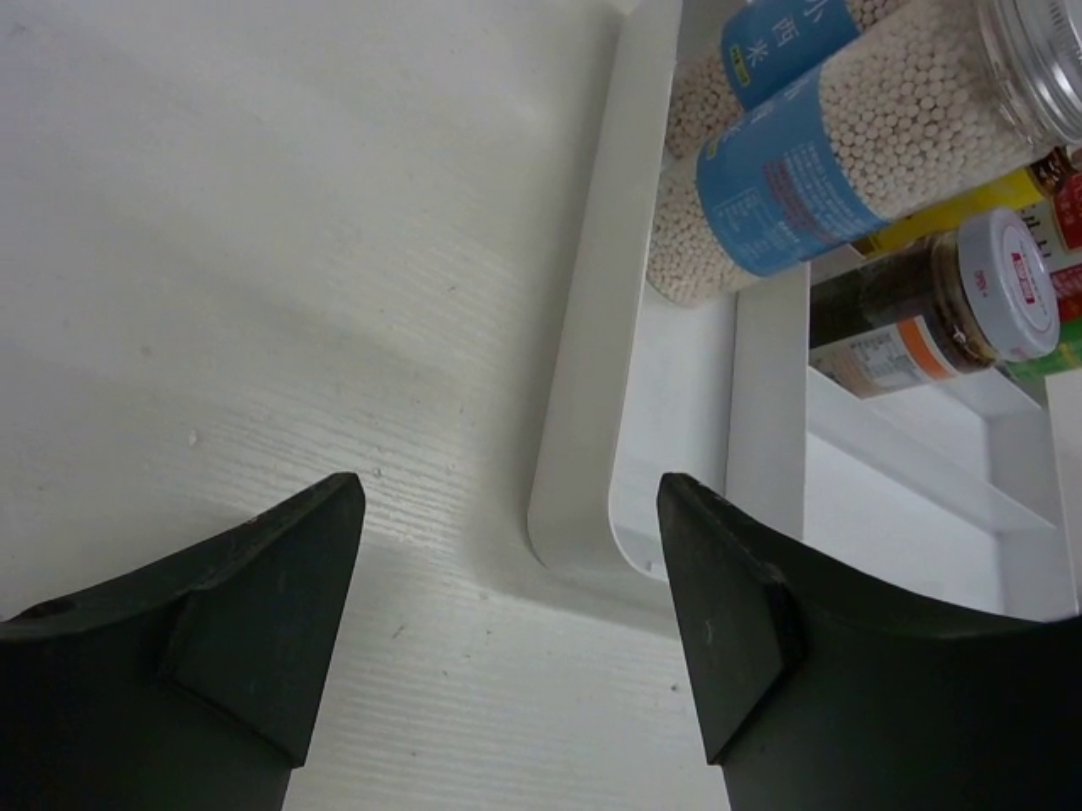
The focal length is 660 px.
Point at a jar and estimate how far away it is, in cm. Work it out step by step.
Pixel: (956, 304)
Endpoints: (913, 245), (944, 380)
Apparent span = √((944 − 913)² + (380 − 245)²) = 139 px
Physical span ≈ 5.7 cm
Distance from the camera = focal length × physical span / apparent span = 660 × 5.7 / 139 = 27.1 cm
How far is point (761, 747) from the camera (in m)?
0.085
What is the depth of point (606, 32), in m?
0.303
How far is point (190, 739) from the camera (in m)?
0.076
